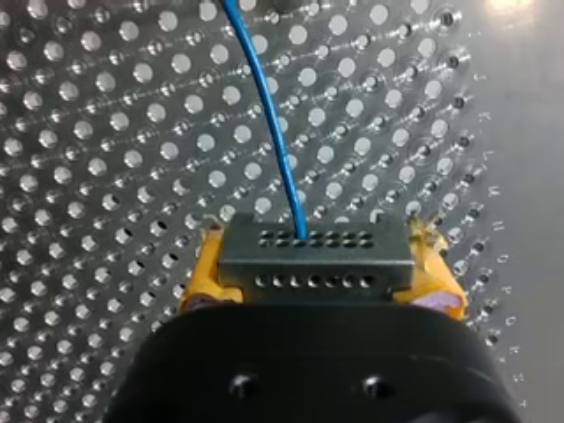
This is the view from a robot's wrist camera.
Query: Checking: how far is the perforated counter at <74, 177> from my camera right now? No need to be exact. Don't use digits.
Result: Twelve inches
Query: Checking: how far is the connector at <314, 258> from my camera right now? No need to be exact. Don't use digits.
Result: Five inches
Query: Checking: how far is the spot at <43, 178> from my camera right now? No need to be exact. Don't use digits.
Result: Twelve inches
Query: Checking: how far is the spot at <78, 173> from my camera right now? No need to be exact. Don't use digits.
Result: Twelve inches
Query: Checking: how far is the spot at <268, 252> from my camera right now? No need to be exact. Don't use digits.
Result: Five inches
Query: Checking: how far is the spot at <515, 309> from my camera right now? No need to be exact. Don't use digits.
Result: Twelve inches
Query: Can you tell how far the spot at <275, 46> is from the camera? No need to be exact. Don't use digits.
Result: Ten inches
